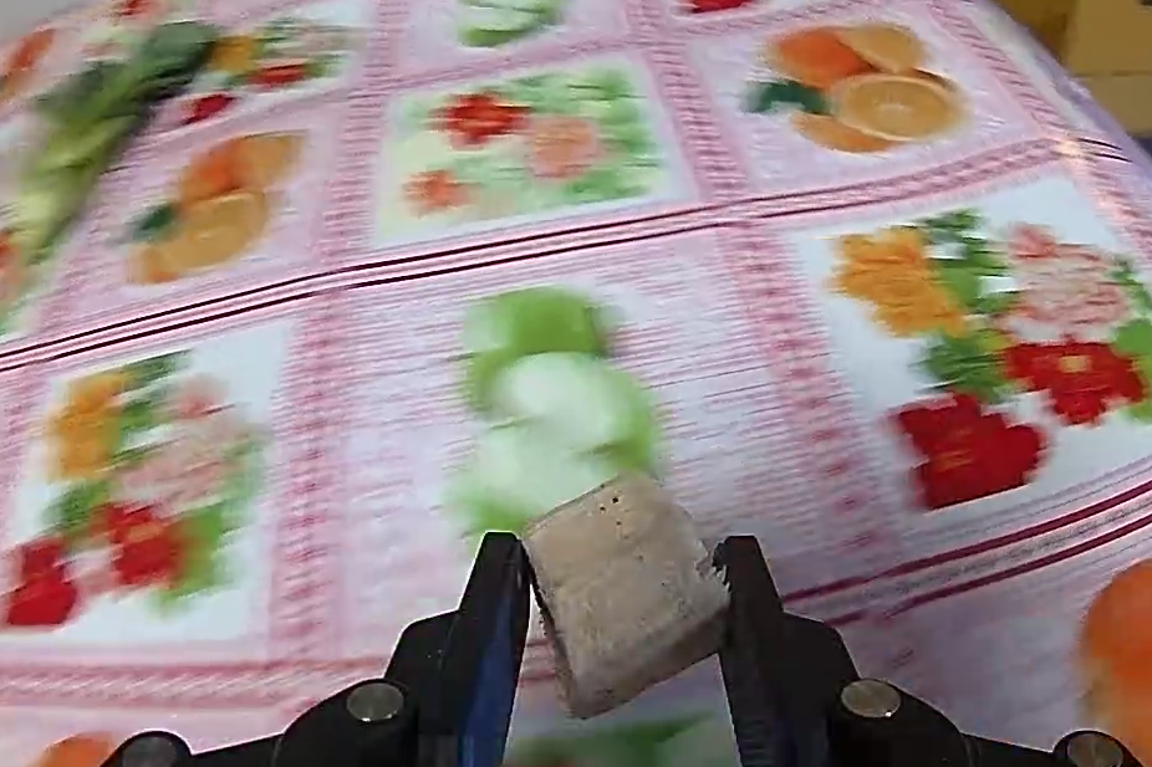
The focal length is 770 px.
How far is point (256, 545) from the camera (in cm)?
17.0
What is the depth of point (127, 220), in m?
0.266
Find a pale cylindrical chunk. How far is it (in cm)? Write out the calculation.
Pixel: (621, 606)
Opposite edges: (546, 628), (705, 546)
Size in pixels = √((705 - 546)² + (628 - 546)²) = 179 px
Real size ≈ 2.4 cm
Distance from the camera = focal length × real size / size in pixels = 770 × 2.4 / 179 = 10.3 cm
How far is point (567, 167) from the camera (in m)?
0.251
